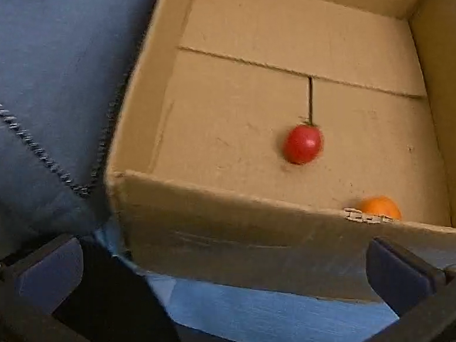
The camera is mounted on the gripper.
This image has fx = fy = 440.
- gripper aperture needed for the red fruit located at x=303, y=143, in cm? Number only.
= 3.0
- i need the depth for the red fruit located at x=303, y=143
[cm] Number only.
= 34.5
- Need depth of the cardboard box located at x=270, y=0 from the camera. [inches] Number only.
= 18.7
